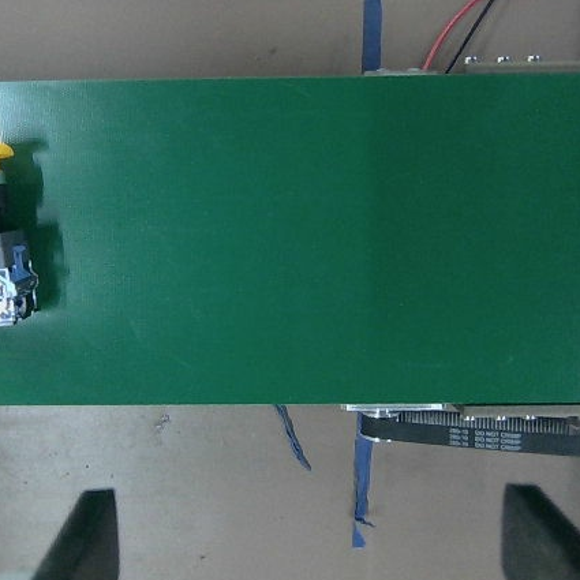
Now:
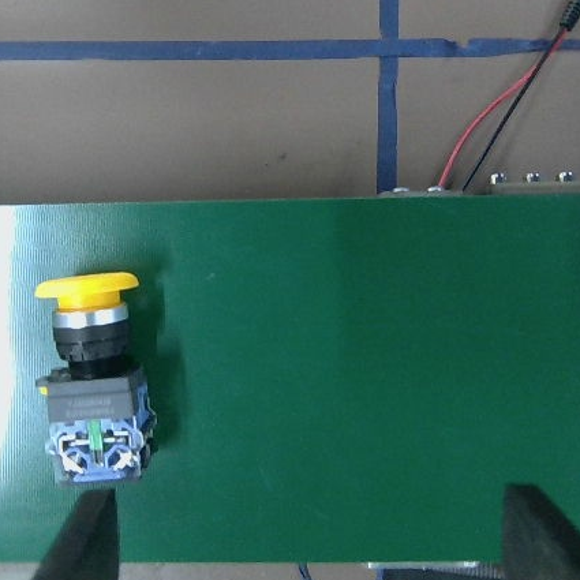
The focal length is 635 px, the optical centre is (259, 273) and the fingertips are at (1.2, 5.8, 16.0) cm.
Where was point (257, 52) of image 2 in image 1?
out of view
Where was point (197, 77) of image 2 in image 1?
out of view
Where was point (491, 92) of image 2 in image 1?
out of view
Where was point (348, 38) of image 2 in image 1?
out of view
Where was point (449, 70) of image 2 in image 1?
out of view
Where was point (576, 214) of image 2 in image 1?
[539, 93]
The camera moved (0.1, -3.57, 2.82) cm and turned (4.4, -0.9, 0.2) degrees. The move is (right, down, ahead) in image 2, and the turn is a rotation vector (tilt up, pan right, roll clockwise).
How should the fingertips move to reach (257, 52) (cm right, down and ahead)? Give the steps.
In image 1: out of view, so can't triangulate
Depth by eye ~ 33.9 cm
Right of the camera = (x - centre x) * depth / focal length = (257 - 259) * 33.9 / 635 = -0.1 cm
Down from the camera = (y - centre y) * depth / focal length = (52 - 273) * 33.9 / 635 = -11.8 cm
From the fingertips = (right, down, depth) - fingertips = (-0.1, -11.8, 33.9) - (1.2, 5.8, 16.0) = (-1.3, -17.6, 17.9) cm
Between the fingers? no
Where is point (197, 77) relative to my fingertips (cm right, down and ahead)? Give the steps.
In image 1: out of view, so can't triangulate
Depth by eye ~ 34.0 cm
Right of the camera = (x - centre x) * depth / focal length = (197 - 259) * 34.0 / 635 = -3.3 cm
Down from the camera = (y - centre y) * depth / focal length = (77 - 273) * 34.0 / 635 = -10.5 cm
From the fingertips = (right, down, depth) - fingertips = (-3.3, -10.5, 34.0) - (1.2, 5.8, 16.0) = (-4.5, -16.3, 18.0) cm
Between the fingers? no
